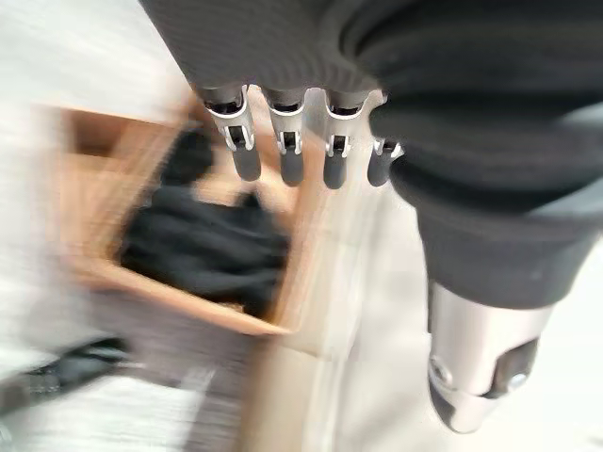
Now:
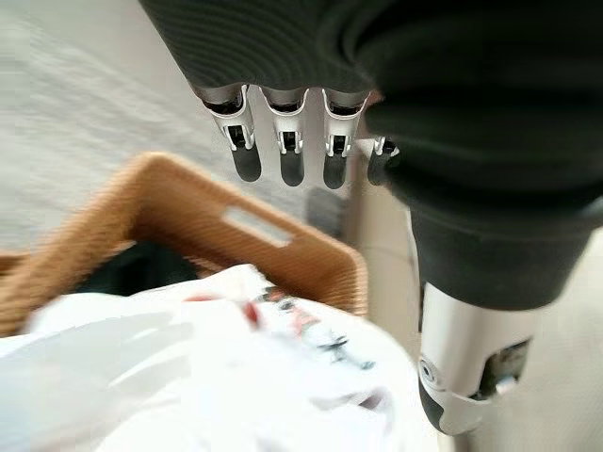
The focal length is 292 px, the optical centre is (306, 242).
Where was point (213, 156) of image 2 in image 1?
hidden
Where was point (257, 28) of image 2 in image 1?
on the gripper
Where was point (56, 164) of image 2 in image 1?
[113, 47]
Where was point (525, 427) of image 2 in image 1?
[382, 243]
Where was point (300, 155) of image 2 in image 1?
on the gripper
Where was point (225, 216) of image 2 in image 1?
hidden
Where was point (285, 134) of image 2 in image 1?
on the gripper
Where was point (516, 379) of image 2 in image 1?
on the gripper
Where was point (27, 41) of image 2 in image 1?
out of view
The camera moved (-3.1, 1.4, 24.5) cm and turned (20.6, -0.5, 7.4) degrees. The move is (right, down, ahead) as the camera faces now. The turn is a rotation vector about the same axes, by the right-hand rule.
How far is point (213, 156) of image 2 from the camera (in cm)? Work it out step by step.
Same point in image 1: hidden, so can't triangulate
Estimated depth: about 69.3 cm
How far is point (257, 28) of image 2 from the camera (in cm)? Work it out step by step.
Same point in image 1: it moves with the camera, so can't triangulate
Estimated depth: about 6.2 cm
